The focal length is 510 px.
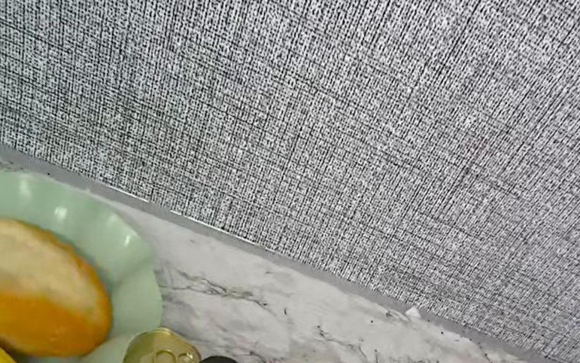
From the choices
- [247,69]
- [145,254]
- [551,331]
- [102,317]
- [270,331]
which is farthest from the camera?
[551,331]

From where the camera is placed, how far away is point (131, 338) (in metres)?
0.388

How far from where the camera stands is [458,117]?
1.785 feet

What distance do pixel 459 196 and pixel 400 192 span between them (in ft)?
0.228

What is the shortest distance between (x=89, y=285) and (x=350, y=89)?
31.0 centimetres

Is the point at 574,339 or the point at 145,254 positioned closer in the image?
the point at 145,254

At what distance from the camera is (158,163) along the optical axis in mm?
622

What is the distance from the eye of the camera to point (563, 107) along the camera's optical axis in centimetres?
51.9

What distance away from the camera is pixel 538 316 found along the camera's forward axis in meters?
0.654

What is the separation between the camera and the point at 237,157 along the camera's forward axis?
0.604 metres

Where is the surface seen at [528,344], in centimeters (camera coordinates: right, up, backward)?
(35.1, -22.3, -67.9)

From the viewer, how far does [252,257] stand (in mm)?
589

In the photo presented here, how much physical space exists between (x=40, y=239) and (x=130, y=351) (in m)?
0.109

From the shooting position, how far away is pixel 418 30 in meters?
0.510

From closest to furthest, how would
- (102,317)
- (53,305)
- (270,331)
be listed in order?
1. (53,305)
2. (102,317)
3. (270,331)

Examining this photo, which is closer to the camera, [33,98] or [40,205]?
[40,205]

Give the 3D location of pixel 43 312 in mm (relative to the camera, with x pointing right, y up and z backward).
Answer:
(-186, -97, -394)

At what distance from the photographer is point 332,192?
609mm

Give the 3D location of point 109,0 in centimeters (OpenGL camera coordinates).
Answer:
(-16.7, 15.3, -54.2)

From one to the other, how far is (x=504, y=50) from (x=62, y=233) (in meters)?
0.447

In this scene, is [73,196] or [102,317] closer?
[102,317]

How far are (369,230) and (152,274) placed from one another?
285 mm

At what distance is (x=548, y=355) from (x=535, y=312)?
0.091 meters
